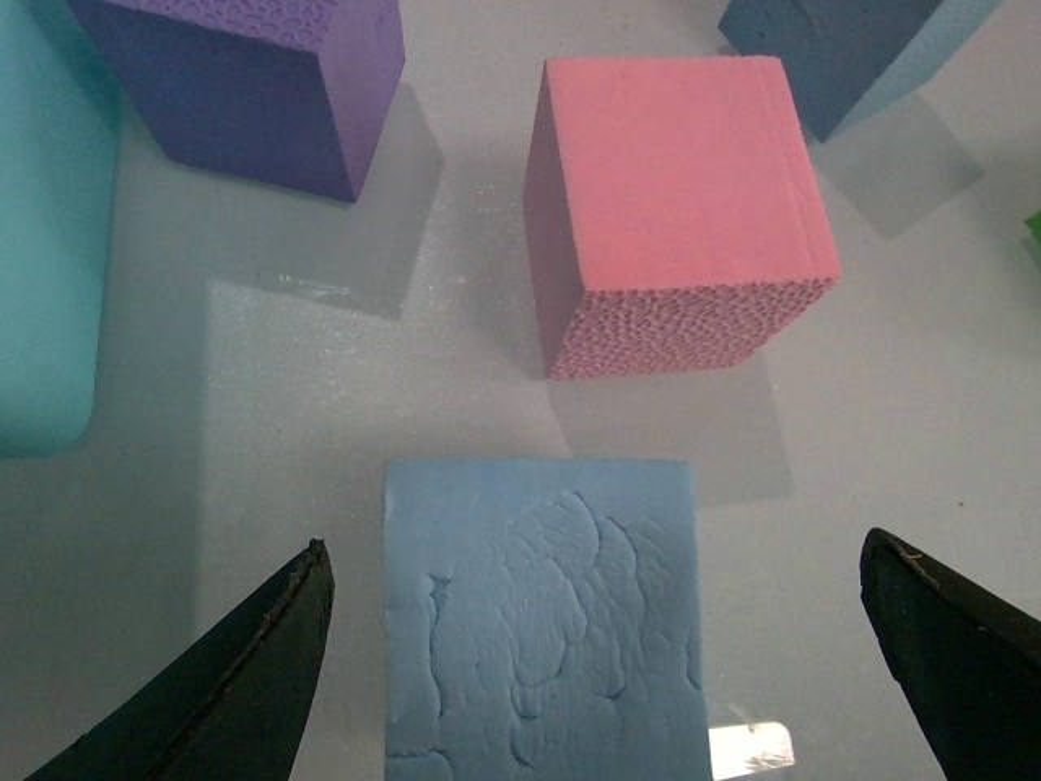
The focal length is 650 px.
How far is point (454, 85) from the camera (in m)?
0.23
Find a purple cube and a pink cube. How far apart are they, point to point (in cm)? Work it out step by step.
Purple cube: at (269, 90), depth ≈ 15.9 cm
Pink cube: at (680, 244), depth ≈ 13.8 cm
Offset across the image ≈ 10.5 cm
Depth offset = 15.9 - 13.8 = 2.1 cm
Distance = sqrt(offset across the image^2 + depth offset^2) = sqrt(10.5^2 + 2.1^2) = 10.7 cm
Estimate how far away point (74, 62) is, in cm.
17.1
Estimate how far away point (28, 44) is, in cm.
15.1
